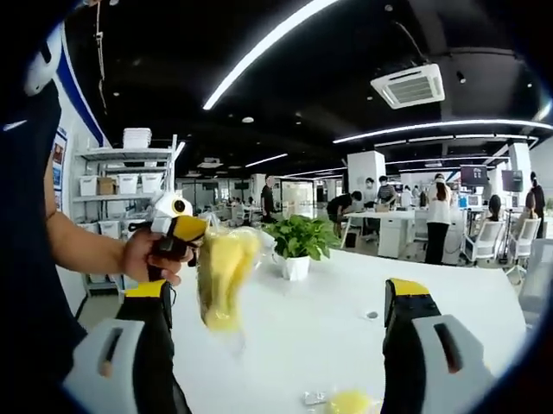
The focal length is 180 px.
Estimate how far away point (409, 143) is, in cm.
404.2
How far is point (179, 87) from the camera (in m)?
2.087
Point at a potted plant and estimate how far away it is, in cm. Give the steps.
Position in the image: (302, 237)
Endpoints: (277, 255), (332, 232)
Size in the image = √((332 - 277)² + (255 - 232)²) = 60 px
Actual size ≈ 27.8 cm
Distance from the camera = focal length × actual size / size in the image = 180 × 27.8 / 60 = 83.4 cm
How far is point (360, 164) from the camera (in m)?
5.292
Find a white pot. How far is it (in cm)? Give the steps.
Position in the image: (295, 266)
Endpoints: (282, 268), (308, 268)
Size in the image = 308 - 282 = 26 px
Actual size ≈ 12.2 cm
Distance from the camera = focal length × actual size / size in the image = 180 × 12.2 / 26 = 84.5 cm
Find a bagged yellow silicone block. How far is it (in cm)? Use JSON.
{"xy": [229, 252], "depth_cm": 12.4}
